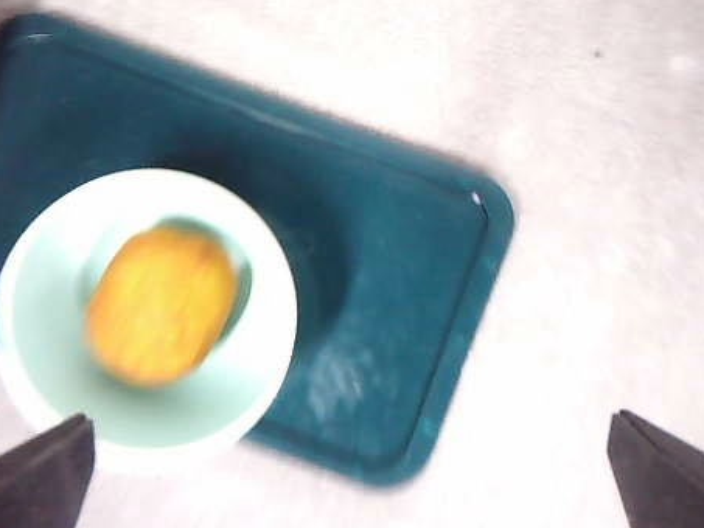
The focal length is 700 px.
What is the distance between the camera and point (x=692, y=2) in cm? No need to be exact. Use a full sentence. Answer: As far as I can tell, point (x=692, y=2) is 34 centimeters from the camera.
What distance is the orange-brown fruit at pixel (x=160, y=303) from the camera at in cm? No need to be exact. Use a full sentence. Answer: The camera depth at the orange-brown fruit at pixel (x=160, y=303) is 29 centimeters.
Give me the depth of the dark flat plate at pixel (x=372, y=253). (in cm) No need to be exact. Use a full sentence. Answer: In this image, the depth of the dark flat plate at pixel (x=372, y=253) is roughly 34 centimeters.
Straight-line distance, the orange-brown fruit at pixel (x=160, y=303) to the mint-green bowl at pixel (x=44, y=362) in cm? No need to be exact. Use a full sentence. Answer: Taking depth into account, the orange-brown fruit at pixel (x=160, y=303) and the mint-green bowl at pixel (x=44, y=362) are 6 centimeters apart.
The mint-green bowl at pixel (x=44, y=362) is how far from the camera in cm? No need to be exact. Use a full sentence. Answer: As far as I can tell, the mint-green bowl at pixel (x=44, y=362) is 30 centimeters from the camera.
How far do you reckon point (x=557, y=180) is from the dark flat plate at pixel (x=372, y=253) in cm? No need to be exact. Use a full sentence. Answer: From point (x=557, y=180) to the dark flat plate at pixel (x=372, y=253) it is 10 centimeters.
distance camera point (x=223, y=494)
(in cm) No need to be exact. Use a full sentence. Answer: The range from the camera to point (x=223, y=494) is 34 centimeters.
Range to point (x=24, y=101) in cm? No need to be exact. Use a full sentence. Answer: Measured from the camera, point (x=24, y=101) is 34 centimeters away.
